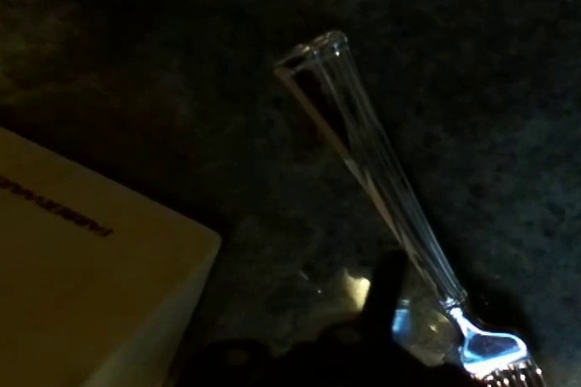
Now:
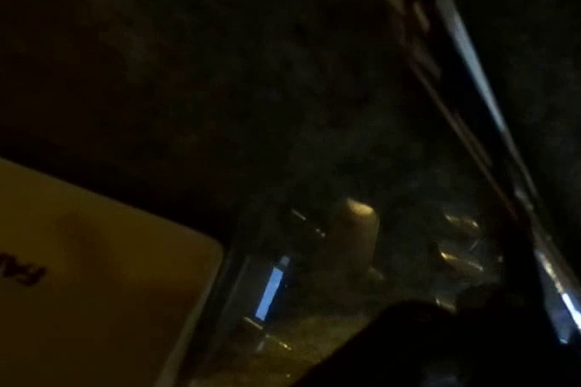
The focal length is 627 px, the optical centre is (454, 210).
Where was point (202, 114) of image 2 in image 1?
[217, 151]
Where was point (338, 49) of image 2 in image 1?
[301, 114]
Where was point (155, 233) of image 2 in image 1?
[179, 223]
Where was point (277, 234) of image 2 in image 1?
[258, 235]
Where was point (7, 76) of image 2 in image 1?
[105, 123]
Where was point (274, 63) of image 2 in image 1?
[263, 121]
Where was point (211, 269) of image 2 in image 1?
[211, 248]
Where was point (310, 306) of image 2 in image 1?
[278, 291]
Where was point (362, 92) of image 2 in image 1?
[315, 141]
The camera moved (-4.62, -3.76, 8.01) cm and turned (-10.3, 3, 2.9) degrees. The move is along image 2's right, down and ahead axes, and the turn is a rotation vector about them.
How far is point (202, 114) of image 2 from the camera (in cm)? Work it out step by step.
Same point in image 1: (217, 151)
Lens distortion: small
Without the rotation = (217, 151) rotated by (10.3, -3, -2.9) degrees = (164, 45)
Disparity in y = 45 - 114 = -69 px
Pixels from centre = 45 - 210 = -165 px
Depth = (focal length × move down - pixels from centre × move ahead) / disparity = (627 × (-3.76) - (-165) × 8.01) / (-69) = (-2357.52 - (-1321.65)) / (-69) = -1035.87 / (-69) = 15.0 cm
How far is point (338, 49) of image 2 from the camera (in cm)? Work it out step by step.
Same point in image 1: (301, 114)
Lens distortion: small
Without the rotation = (301, 114) rotated by (10.3, -3, -2.9) degrees = (250, 1)
Disparity in x = 250 - 338 = -88 px
Pixels from centre = 250 - 454 = -204 px
Depth = (focal length × move right - pixels from centre × move ahead) / disparity = (627 × (-4.62) - (-204) × 8.01) / (-88) = (-2896.74 - (-1634.04)) / (-88) = -1262.7 / (-88) = 14.3 cm
